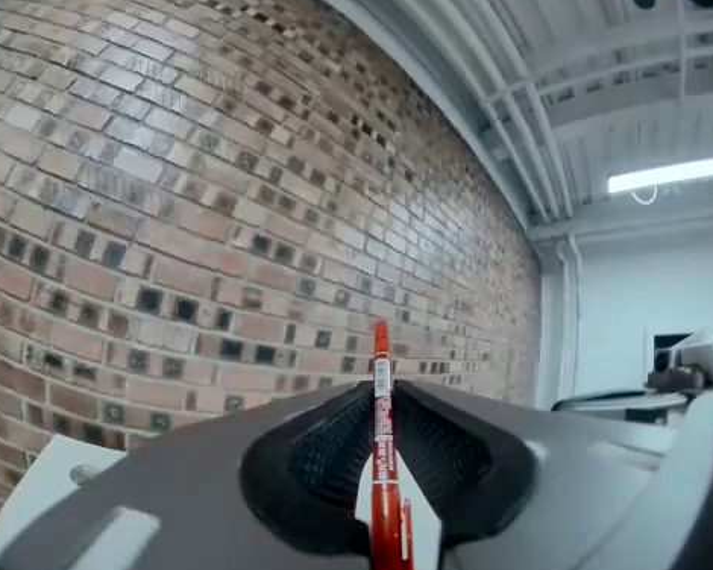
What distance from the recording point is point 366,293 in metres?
0.70

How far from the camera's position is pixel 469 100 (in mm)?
1430

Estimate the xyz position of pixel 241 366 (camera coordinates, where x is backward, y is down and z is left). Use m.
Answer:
(-0.482, 0.181, 0.257)

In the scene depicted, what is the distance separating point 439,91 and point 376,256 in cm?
123.0

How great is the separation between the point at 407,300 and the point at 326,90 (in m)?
0.79

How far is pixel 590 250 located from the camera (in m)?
2.01

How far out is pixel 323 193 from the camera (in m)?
0.62

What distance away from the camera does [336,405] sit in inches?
3.42

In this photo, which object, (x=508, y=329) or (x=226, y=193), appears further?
(x=508, y=329)

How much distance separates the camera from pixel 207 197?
17.55 inches

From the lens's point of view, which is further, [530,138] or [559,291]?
[559,291]

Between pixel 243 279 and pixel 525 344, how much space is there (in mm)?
2384

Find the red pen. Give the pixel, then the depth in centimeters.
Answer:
[384,473], 8.2 centimeters

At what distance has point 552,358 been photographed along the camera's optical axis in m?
2.17

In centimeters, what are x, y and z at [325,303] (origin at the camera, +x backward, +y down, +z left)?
(-61.6, 5.1, 8.4)

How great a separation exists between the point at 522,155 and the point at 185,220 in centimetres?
215.0

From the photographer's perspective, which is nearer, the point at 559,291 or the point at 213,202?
the point at 213,202

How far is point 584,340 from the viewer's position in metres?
1.87
